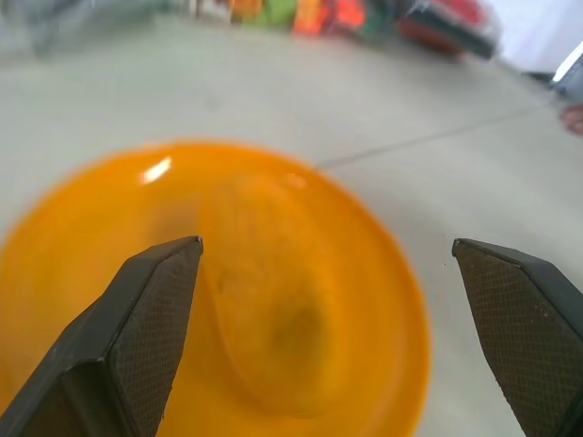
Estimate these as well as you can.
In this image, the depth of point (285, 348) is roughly 0.17 metres.
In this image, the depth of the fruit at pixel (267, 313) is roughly 0.18 metres.
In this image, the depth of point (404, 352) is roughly 0.18 metres.
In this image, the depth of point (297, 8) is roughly 0.42 metres.
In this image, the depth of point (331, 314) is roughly 0.19 metres.
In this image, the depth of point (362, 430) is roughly 0.15 metres.
